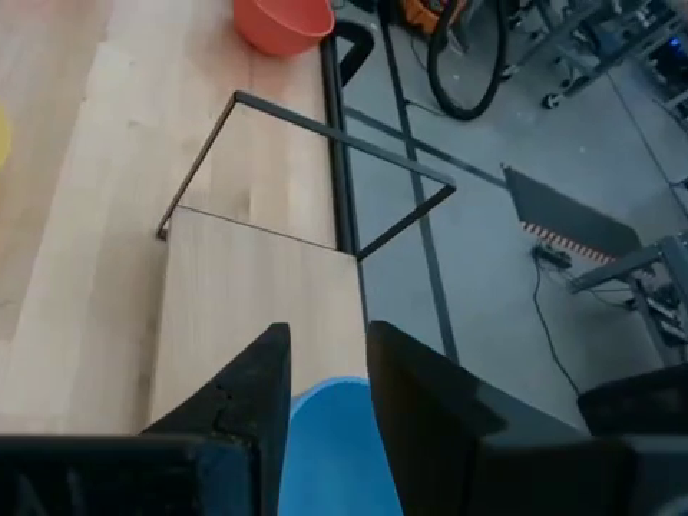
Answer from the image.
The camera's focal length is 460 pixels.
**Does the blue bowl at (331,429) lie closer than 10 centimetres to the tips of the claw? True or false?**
False.

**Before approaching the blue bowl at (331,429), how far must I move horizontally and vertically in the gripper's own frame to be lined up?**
Right 2.0 centimetres, down 13.9 centimetres.

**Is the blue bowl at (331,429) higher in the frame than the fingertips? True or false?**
False.

